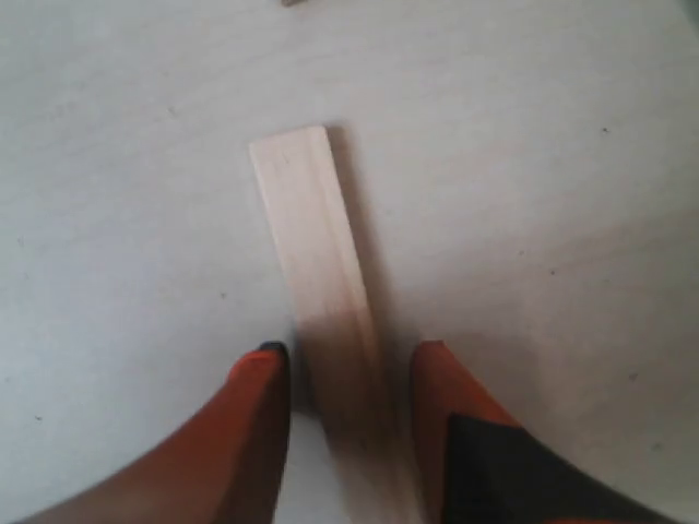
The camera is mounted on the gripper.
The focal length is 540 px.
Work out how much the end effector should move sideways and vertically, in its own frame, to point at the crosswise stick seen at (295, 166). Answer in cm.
Go 1.4 cm left and 4.3 cm up.
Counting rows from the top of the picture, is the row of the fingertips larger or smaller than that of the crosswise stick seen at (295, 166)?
The row number is larger for the fingertips.
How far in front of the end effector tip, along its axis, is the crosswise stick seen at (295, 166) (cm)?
It's 2.3 cm.
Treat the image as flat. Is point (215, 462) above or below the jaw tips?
In the image, point (215, 462) is below the jaw tips.
